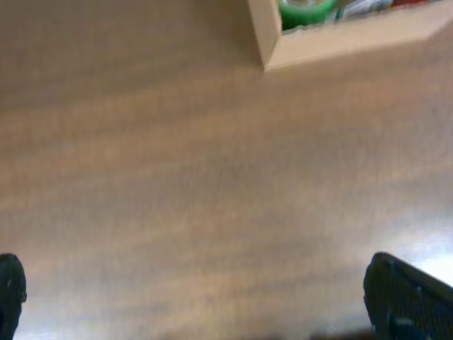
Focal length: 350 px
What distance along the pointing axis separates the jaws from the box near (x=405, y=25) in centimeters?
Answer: 29.0
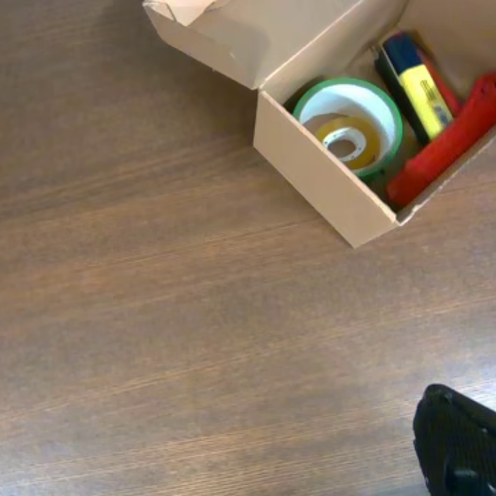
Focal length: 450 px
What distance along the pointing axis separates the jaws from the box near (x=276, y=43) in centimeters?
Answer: 29.1
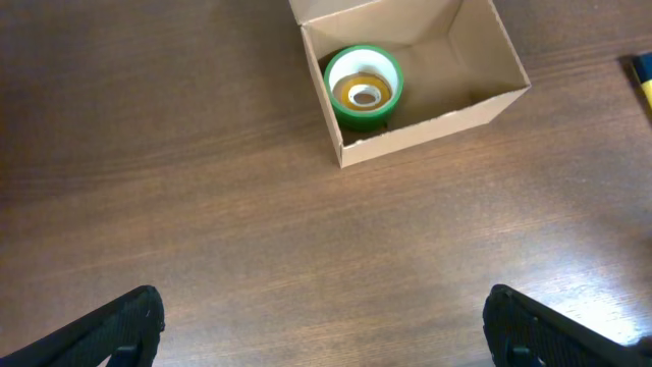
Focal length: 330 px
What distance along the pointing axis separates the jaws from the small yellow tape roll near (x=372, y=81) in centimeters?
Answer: 35.5
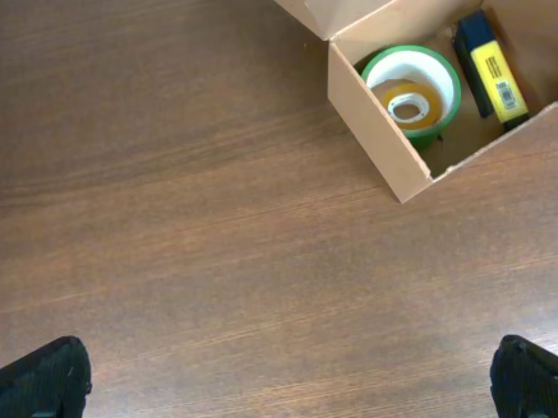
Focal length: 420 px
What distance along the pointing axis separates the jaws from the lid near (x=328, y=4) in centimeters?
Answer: 30.6
